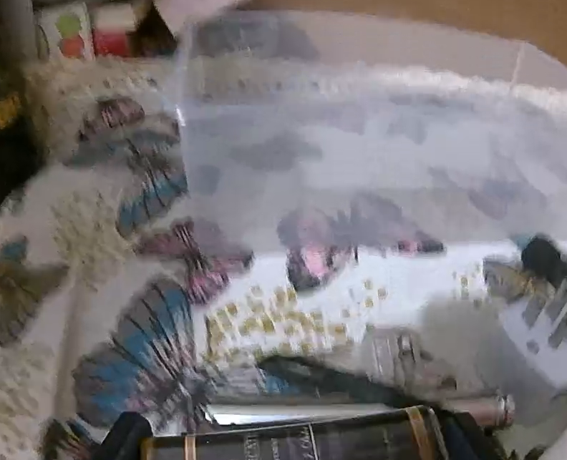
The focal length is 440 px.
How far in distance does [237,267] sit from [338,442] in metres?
0.101

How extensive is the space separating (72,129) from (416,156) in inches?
8.91

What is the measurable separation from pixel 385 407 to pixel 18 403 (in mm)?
127

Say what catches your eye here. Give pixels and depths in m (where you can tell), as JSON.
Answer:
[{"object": "silver tube", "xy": [355, 411]}, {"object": "clear plastic bin", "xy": [405, 164]}, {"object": "white plug", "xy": [548, 336], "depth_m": 0.133}, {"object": "butterfly cloth", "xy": [154, 286], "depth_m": 0.178}]

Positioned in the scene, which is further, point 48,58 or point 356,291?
point 48,58

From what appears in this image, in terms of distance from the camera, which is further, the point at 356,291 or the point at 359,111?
the point at 356,291

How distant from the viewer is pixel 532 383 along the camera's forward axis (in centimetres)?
12.5

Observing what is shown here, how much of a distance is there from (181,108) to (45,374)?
10.6 centimetres

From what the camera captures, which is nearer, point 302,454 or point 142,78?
point 302,454

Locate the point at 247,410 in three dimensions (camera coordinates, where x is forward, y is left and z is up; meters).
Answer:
(0.129, 0.012, -0.056)

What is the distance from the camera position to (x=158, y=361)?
0.494ft

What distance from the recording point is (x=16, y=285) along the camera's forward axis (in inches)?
6.96

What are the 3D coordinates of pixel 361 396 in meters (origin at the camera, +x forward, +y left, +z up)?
(0.131, -0.025, -0.052)

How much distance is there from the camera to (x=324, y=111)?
0.489 feet

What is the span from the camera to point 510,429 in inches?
5.21

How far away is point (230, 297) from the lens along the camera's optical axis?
0.571ft

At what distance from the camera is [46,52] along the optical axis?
0.813 feet

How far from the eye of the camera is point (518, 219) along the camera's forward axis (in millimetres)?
200
